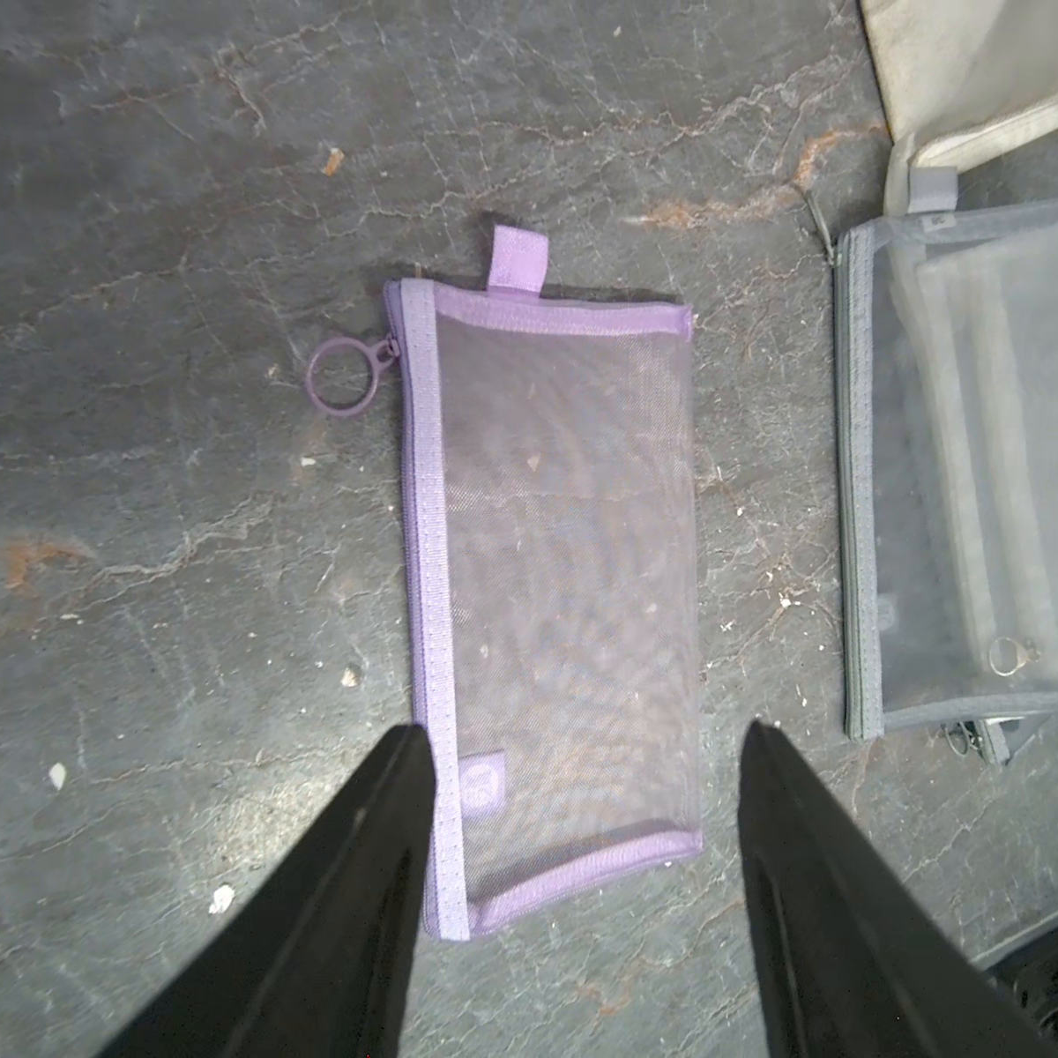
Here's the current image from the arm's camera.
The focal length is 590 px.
What is the maximum extent of the purple pouch? Report lengths in mm. Don't use digits. two hundred thirty-seven millimetres
What's the distance to the purple pouch from the camera position? Report lengths in mm. Don't use digits. two hundred twenty-seven millimetres
